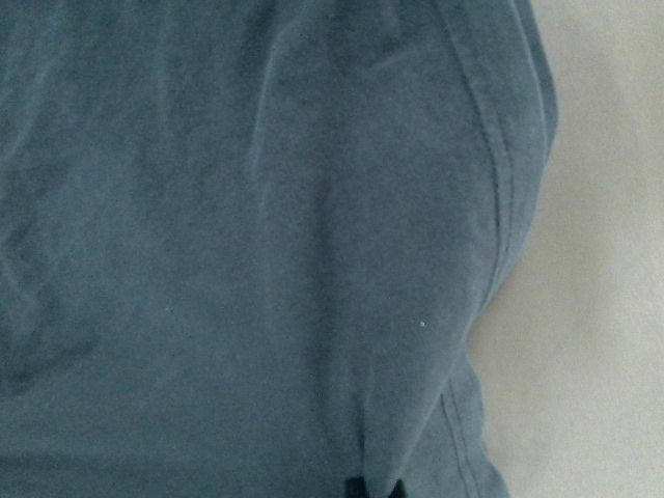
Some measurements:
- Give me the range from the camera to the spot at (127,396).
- About 18.8 centimeters
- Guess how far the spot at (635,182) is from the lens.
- About 17.3 centimeters
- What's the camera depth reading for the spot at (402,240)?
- About 16.2 centimeters
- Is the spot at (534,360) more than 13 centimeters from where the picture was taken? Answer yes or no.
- Yes
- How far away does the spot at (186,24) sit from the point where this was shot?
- About 19.5 centimeters
